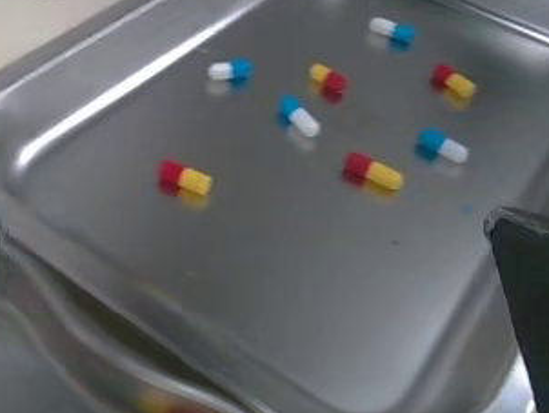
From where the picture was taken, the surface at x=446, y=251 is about 267 mm away.
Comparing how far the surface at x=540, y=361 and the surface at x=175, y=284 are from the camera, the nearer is the surface at x=540, y=361.
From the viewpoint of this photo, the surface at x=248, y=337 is 224 mm away.
